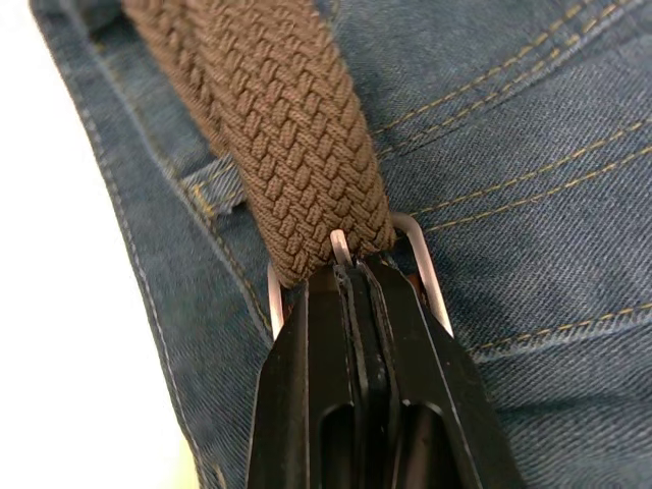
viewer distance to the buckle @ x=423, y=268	0.09 metres
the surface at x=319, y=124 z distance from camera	0.08 metres
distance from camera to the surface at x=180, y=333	0.11 metres
